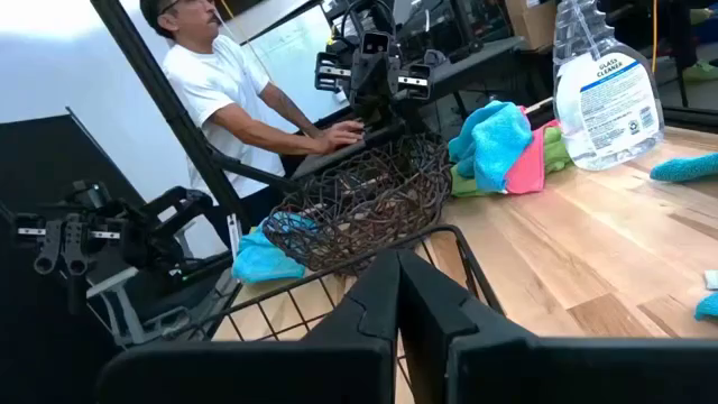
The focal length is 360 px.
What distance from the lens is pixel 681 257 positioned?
30.0 cm

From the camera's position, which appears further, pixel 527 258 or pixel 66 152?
pixel 66 152

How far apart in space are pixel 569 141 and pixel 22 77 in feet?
10.37

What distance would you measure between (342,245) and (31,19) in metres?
3.09

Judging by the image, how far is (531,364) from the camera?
0.04 meters

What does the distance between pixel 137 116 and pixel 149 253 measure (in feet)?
7.65

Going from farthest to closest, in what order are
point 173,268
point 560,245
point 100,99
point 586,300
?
1. point 100,99
2. point 173,268
3. point 560,245
4. point 586,300

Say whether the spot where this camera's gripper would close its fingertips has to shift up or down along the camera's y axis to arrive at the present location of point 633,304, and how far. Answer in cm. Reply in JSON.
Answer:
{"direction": "down", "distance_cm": 6.1}

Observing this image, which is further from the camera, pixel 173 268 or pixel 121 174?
pixel 121 174

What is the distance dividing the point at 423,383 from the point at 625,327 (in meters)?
0.27

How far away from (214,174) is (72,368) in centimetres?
175.1

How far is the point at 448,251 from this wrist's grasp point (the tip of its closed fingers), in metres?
0.38

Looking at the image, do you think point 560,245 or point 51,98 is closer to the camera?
point 560,245

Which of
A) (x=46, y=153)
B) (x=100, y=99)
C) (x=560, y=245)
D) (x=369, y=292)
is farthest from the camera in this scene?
(x=100, y=99)

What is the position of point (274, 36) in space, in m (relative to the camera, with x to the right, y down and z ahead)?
(-0.805, -1.432, 3.129)

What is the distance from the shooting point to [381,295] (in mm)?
75

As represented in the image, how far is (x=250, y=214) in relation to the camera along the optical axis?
2.663 ft

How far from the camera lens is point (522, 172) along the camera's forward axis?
523mm

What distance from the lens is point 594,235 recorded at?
37.1 cm

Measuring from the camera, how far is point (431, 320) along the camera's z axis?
0.07 m

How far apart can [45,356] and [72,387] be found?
20.1 centimetres

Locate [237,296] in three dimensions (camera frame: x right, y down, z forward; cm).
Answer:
(-23.7, 17.0, 66.0)

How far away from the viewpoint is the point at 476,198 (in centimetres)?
57.4

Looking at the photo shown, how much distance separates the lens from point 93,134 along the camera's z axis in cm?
254.6

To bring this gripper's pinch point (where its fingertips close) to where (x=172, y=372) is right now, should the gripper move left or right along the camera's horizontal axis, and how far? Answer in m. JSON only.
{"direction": "left", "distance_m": 0.030}

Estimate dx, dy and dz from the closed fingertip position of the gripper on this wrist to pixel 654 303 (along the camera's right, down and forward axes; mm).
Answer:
(206, 58, 165)

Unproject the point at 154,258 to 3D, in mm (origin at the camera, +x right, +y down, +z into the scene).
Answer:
(-502, 131, 851)
